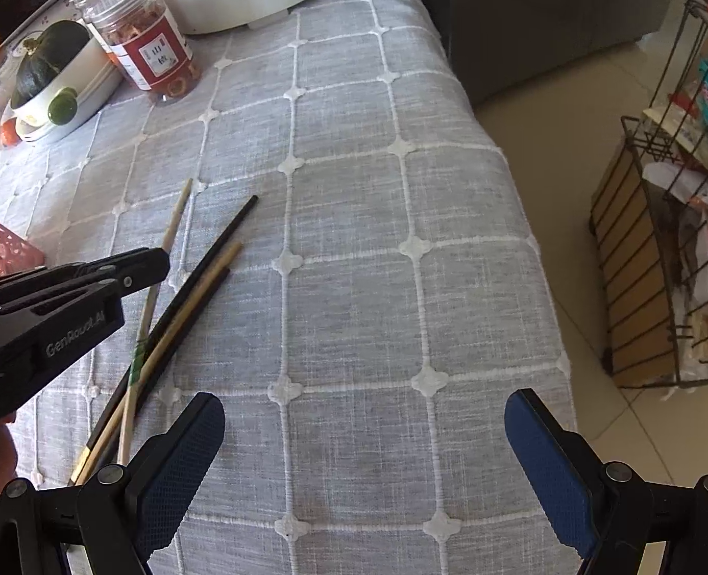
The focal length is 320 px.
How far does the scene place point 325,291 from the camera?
0.648ft

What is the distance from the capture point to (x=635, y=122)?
324 millimetres

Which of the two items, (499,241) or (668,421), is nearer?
(499,241)

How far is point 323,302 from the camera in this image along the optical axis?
7.69 inches

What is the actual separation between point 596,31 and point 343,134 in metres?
0.748

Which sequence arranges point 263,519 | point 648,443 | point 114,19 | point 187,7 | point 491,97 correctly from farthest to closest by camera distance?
point 491,97
point 648,443
point 187,7
point 114,19
point 263,519

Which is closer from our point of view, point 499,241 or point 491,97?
point 499,241

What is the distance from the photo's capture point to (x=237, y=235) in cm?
22.0

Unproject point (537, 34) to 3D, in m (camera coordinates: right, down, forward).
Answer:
(0.305, -0.428, 0.465)

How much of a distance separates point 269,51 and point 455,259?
9.97 inches

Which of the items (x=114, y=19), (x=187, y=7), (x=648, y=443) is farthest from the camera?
(x=648, y=443)

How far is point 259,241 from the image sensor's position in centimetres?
21.6

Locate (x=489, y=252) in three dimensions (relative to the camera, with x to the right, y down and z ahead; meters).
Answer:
(0.072, -0.018, 0.189)

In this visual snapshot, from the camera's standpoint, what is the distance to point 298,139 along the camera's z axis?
238 mm

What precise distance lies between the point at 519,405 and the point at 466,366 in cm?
7.3

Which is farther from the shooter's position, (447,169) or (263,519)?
(447,169)

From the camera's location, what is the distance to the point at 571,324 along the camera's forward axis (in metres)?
0.462

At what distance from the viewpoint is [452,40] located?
0.412 metres

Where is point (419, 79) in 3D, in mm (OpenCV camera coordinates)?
(47, -152, 239)

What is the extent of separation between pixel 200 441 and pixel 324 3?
0.391 meters

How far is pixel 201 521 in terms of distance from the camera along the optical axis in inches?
6.35

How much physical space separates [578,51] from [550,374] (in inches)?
30.01

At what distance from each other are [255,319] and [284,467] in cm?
8.0
